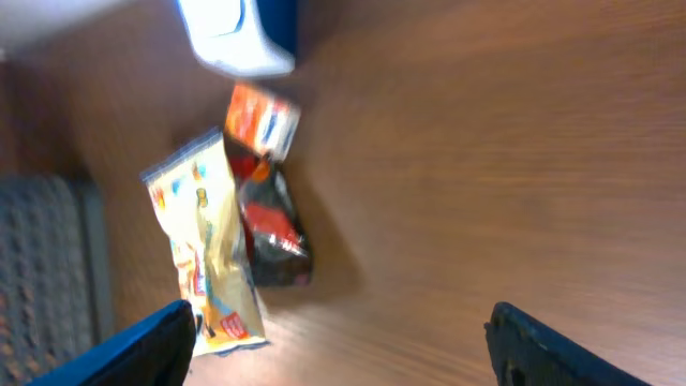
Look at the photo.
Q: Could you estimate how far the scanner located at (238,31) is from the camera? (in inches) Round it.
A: The camera is 12 in from the scanner located at (238,31).
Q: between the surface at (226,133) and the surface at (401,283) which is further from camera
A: The surface at (226,133) lies farther out.
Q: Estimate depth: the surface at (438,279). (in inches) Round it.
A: Its depth is about 11 in.
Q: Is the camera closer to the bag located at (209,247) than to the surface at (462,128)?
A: No.
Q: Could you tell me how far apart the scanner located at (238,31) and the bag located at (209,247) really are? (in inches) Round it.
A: They're about 8 in apart.
